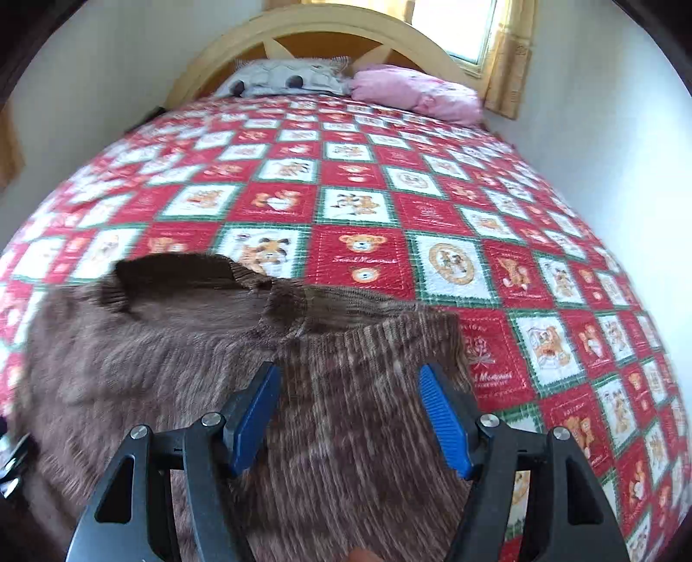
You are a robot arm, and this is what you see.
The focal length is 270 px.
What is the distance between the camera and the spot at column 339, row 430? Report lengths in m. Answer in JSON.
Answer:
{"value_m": 0.133}
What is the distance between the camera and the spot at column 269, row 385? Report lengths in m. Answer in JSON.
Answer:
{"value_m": 0.097}
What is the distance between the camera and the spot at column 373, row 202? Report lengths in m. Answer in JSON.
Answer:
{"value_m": 0.309}
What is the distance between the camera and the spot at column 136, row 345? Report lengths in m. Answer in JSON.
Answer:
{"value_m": 0.133}
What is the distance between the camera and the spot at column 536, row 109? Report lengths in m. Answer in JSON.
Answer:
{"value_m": 1.012}
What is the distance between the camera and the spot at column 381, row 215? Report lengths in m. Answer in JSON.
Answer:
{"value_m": 0.290}
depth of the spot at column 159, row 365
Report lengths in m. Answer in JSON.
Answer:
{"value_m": 0.129}
